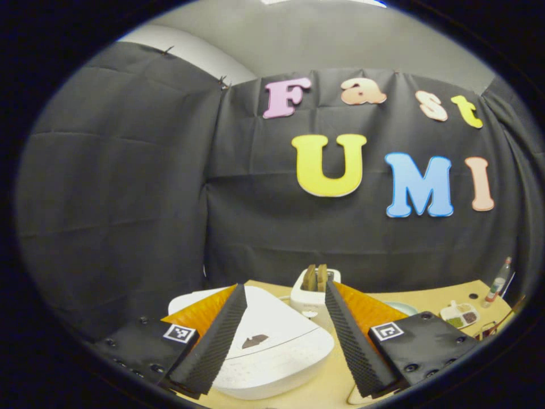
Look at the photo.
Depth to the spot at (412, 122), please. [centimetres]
60.9 centimetres.

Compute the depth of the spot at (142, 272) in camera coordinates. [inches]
25.0 inches.

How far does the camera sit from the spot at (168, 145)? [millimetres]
792 millimetres.

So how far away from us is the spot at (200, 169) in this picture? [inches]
39.9 inches.

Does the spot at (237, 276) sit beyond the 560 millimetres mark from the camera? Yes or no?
Yes.

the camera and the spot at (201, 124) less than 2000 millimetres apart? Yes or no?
Yes.

